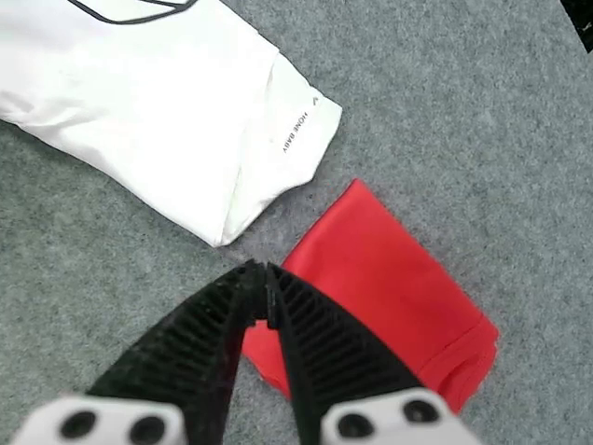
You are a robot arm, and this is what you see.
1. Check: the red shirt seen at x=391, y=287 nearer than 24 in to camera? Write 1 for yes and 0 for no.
1
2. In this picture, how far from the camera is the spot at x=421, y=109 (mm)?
315 mm
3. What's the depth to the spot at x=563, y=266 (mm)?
367 mm
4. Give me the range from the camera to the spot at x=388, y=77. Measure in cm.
30.6 cm
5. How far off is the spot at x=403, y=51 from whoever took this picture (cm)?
30.7 cm
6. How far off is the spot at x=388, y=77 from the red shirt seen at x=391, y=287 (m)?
0.151 m
